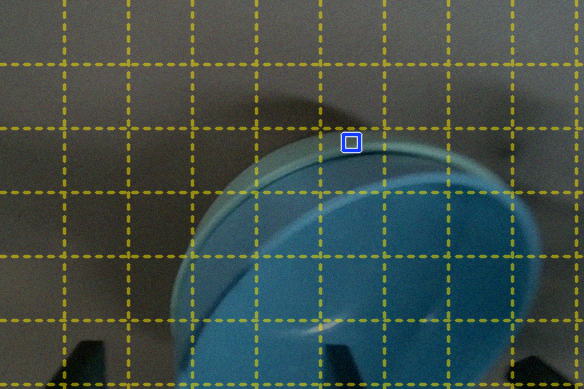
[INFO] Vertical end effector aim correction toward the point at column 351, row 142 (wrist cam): up
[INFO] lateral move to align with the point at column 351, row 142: right 0.044 meters
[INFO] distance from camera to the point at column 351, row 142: 0.171 meters
